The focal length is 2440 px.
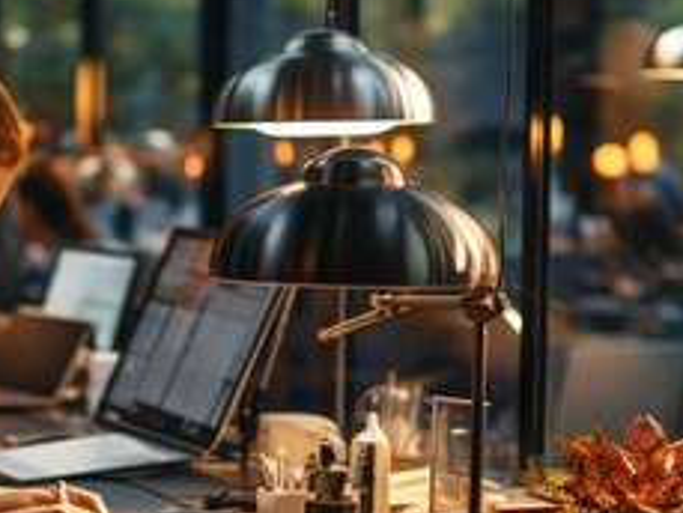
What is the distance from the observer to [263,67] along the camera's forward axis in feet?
11.3

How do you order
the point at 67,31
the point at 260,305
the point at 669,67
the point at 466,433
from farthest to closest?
the point at 67,31, the point at 669,67, the point at 260,305, the point at 466,433

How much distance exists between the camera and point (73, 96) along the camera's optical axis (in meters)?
10.7

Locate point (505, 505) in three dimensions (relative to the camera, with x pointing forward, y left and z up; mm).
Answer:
(3095, -208, -316)

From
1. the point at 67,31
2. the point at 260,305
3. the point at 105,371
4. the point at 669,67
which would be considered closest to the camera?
the point at 260,305

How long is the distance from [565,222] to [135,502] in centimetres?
746

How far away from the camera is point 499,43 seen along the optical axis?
1190cm

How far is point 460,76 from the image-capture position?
1226 centimetres

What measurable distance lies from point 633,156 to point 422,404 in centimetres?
791

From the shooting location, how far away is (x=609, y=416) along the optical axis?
6762 millimetres

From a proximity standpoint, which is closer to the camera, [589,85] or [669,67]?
[669,67]

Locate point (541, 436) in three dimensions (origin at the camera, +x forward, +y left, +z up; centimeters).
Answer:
(442, -36, -33)

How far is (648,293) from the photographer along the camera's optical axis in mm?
10615

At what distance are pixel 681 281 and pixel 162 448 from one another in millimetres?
6506

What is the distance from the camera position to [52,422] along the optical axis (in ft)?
16.4

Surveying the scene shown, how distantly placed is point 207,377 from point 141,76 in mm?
6255

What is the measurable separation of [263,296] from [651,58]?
381 centimetres

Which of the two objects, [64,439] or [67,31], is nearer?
[64,439]

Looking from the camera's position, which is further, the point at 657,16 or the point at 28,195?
the point at 657,16

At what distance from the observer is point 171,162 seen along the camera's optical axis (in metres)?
10.7

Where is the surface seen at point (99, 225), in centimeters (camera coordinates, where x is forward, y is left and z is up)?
(1040, 103, 13)

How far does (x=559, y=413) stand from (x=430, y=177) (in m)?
5.37

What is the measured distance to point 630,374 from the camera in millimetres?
7035
